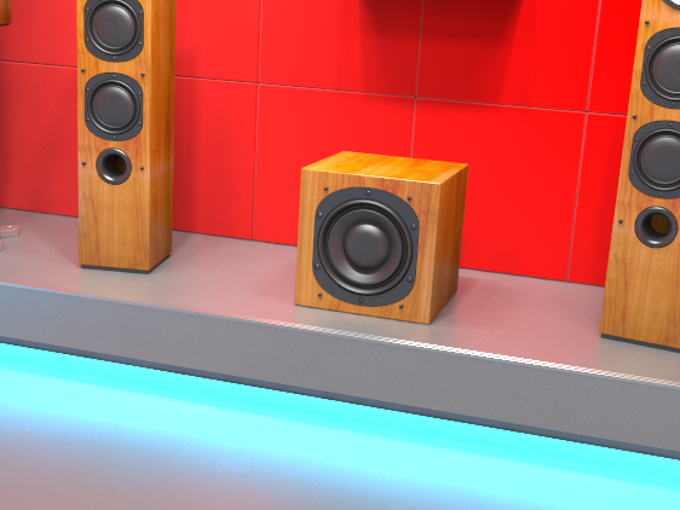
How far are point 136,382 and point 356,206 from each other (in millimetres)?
771

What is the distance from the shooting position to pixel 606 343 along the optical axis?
8.59ft

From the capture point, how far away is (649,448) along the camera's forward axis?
2.60 meters

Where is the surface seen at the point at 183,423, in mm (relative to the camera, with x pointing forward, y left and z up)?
(2618, 384, -414)

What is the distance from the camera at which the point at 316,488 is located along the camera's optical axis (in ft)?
7.60

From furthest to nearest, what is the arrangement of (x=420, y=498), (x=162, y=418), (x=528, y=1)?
(x=528, y=1), (x=162, y=418), (x=420, y=498)

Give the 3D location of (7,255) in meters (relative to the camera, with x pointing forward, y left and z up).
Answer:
(3.10, 0.96, 0.00)

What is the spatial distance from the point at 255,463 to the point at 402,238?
66 cm

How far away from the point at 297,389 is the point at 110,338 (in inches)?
20.0

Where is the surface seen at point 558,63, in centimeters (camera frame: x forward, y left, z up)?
(305, -62, 54)

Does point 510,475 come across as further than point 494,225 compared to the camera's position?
No

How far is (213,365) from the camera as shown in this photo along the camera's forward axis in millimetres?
2690

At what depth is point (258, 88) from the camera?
3.34 meters

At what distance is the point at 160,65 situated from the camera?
9.62ft

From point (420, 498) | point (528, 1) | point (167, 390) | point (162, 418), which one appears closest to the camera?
point (420, 498)

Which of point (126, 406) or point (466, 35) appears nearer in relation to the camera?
point (126, 406)

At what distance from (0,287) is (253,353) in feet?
2.38

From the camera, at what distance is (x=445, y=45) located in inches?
123

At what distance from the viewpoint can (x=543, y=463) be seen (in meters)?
2.51

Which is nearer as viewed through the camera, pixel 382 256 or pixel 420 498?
pixel 420 498

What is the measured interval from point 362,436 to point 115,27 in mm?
1244

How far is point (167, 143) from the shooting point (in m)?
3.06

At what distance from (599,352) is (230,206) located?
1.38m
